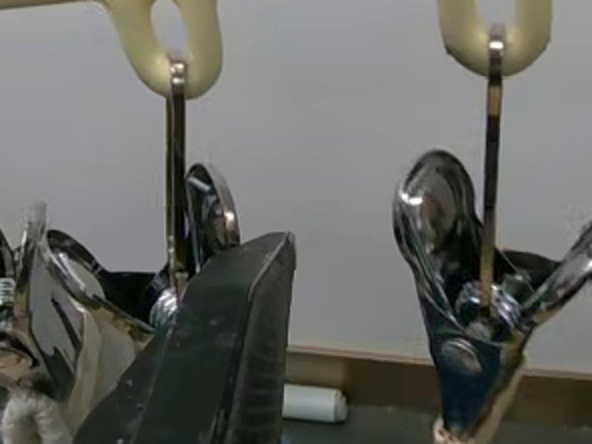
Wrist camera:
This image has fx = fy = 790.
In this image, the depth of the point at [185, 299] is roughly 8.2 centimeters.
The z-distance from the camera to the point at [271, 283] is 8.9 centimeters.
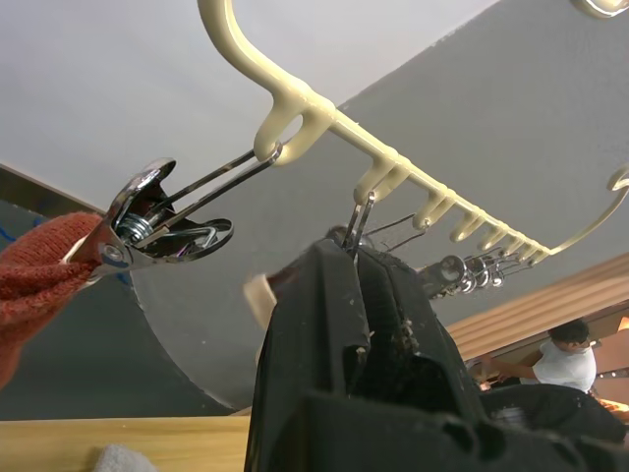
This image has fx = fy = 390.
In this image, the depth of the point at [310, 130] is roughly 10.0 centimeters.
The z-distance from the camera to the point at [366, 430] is 4.6 centimeters.
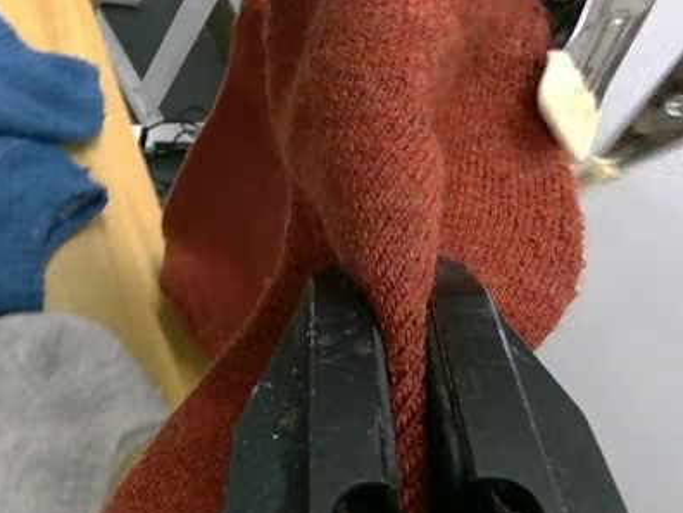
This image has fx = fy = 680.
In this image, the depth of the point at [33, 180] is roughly 29.9 centimeters.
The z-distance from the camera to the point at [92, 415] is 25.3 centimeters.
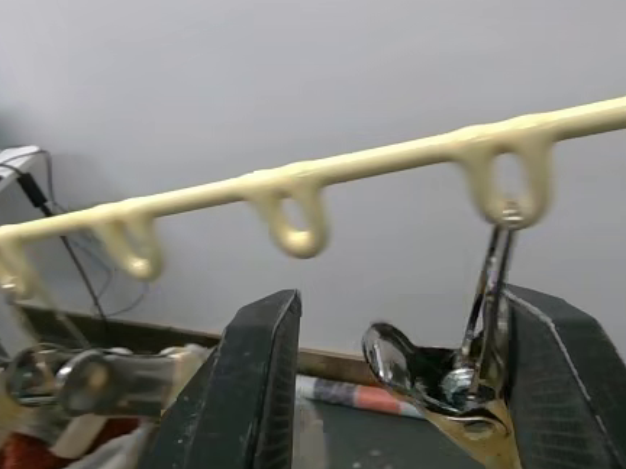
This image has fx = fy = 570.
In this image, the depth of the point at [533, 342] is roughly 8.2 centimeters.
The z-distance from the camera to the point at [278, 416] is 7.4 centimeters.
